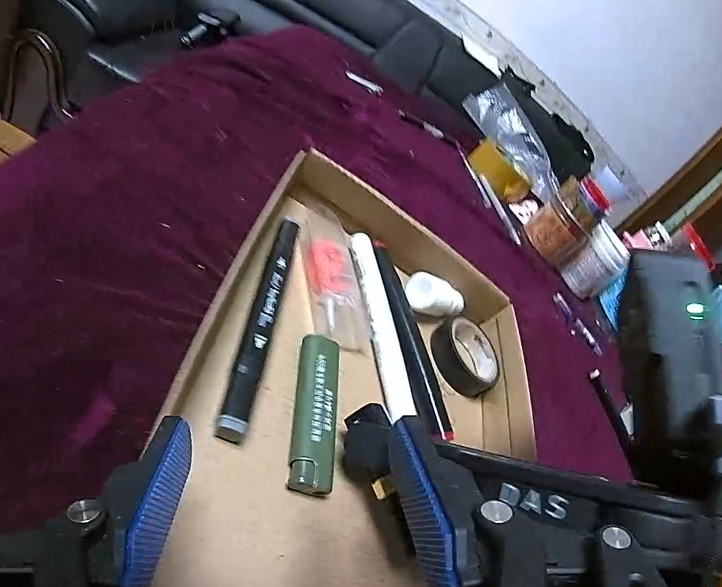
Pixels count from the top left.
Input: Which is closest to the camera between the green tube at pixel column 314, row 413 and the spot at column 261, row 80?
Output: the green tube at pixel column 314, row 413
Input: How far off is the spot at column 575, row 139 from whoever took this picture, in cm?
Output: about 157.1 centimetres
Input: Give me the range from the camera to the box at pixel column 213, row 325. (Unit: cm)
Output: about 16.4 centimetres
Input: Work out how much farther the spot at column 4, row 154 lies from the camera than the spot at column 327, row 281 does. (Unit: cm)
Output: about 19.1 centimetres
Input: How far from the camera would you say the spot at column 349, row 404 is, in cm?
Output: about 21.9 centimetres
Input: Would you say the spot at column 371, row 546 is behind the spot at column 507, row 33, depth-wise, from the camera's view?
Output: no
